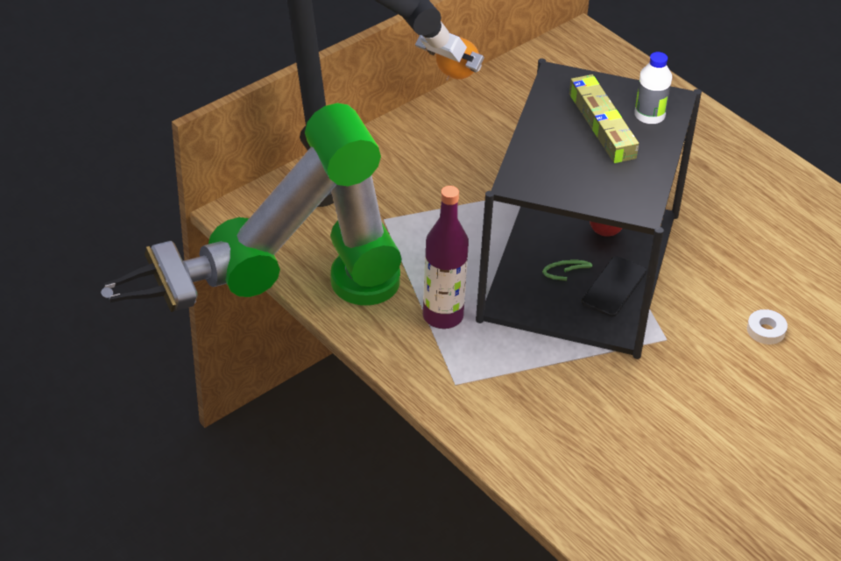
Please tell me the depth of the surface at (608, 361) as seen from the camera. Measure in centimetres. 305 cm
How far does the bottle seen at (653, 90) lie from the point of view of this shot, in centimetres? 298 cm
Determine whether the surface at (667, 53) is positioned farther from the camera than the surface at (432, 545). yes
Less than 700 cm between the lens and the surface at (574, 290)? yes
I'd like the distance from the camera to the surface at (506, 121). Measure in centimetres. 353 cm
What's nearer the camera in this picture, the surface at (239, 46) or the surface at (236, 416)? the surface at (236, 416)
